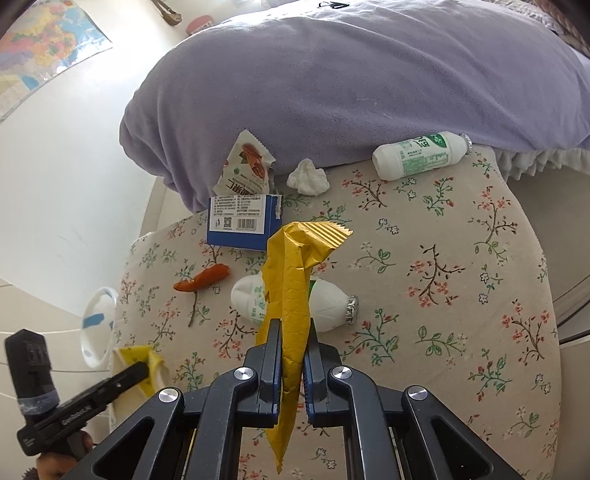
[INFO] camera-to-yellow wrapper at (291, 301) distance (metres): 0.09
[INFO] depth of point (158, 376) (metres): 0.18
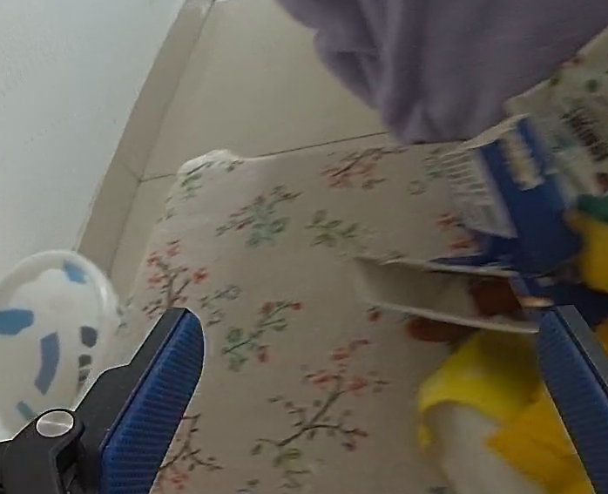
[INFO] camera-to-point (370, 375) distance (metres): 0.27
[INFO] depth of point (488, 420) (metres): 0.17
